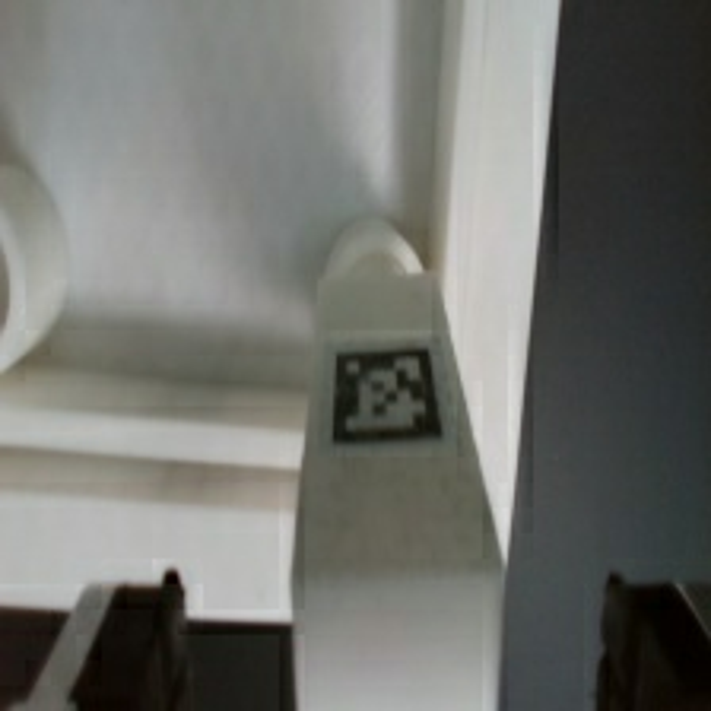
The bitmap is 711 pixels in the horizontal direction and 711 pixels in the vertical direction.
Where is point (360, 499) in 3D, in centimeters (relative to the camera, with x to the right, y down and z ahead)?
(0.0, 1.4, 8.2)

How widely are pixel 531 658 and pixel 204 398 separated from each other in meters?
0.14

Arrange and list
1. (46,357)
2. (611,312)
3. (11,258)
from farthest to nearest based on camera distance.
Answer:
1. (611,312)
2. (46,357)
3. (11,258)

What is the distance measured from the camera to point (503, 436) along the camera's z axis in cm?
15.2

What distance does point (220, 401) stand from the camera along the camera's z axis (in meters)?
0.16

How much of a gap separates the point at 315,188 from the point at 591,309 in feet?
0.33

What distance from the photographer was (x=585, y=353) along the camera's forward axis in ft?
0.60

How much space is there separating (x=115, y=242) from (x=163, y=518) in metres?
0.05

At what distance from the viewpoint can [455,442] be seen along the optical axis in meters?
0.09

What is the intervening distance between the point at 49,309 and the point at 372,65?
10.6cm

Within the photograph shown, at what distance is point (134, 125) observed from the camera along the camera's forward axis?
15.3 centimetres

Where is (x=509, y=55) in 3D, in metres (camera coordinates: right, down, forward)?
(0.041, -0.045, 0.137)

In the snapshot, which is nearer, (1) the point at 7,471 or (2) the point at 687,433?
(1) the point at 7,471

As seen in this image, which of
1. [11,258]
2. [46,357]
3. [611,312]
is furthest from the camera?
[611,312]

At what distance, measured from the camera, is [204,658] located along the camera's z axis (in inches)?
7.18

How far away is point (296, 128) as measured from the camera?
0.520 feet

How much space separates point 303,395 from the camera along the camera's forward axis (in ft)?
0.55

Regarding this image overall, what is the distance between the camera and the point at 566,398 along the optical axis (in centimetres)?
18.3

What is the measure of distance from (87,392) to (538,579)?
161 millimetres

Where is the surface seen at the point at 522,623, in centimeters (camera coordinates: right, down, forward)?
(6.2, 5.9, 19.3)

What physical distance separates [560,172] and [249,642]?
0.14 meters

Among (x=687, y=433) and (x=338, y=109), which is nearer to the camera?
(x=338, y=109)
